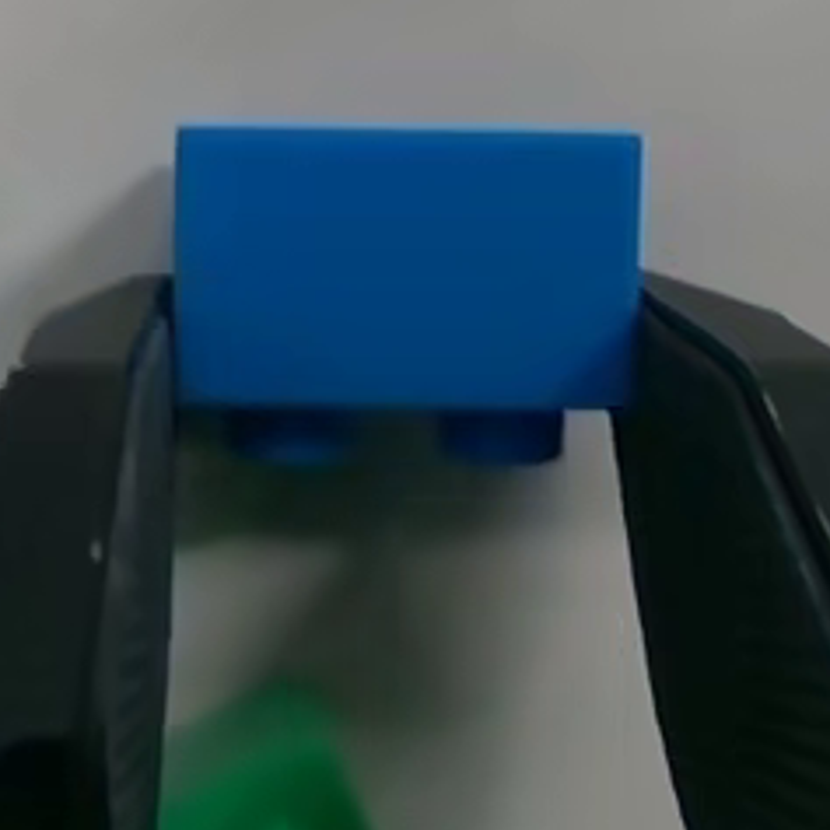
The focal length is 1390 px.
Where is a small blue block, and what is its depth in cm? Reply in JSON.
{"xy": [446, 271], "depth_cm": 9.6}
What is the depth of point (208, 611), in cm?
10.0
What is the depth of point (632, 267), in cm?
9.5
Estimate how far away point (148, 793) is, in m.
0.078
